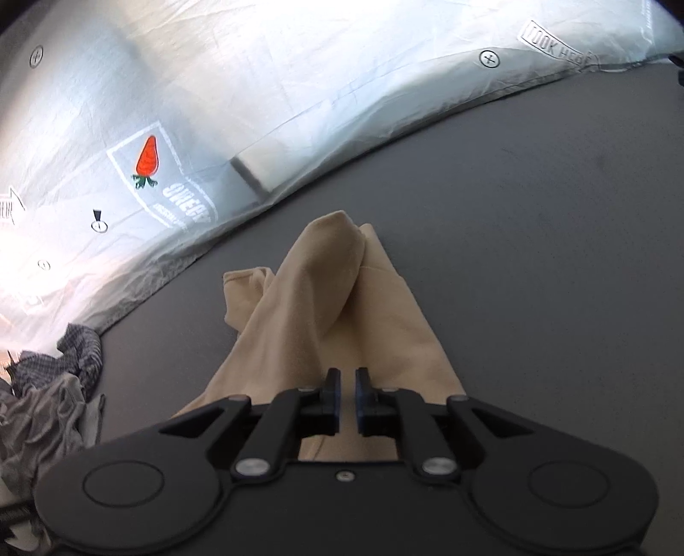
Estimate the distance from the camera to the spot at column 382, row 301.
Answer: 176 mm from the camera.
Estimate how far from the lens the spot at column 173, row 185 is.
Answer: Roughly 344 mm.
How far off is the spot at column 603, row 153 from whoever took this picture?
Answer: Estimated at 193 mm.
Checking: how far is the spot at column 603, row 185 from my camera right now?
Answer: I'd estimate 179 mm.
So which is further, the spot at column 172, row 149 or the spot at column 551, row 162?
Answer: The spot at column 172, row 149 is the farther one.
How far into the scene is the spot at column 219, row 291, counting from the camera?
Answer: Depth: 343 mm.
The spot at column 382, row 301 to the spot at column 172, row 149, how far?
Answer: It comes to 318 mm.
